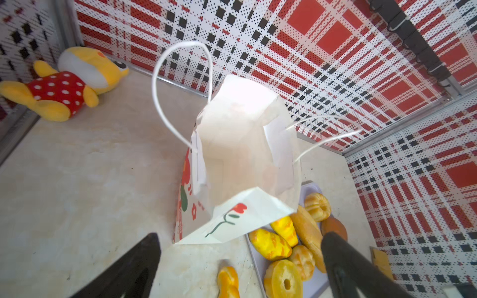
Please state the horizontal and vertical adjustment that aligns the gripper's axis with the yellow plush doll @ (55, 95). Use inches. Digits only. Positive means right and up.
(-13.7, 1.1)
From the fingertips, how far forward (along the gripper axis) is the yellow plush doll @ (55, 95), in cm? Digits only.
26.4
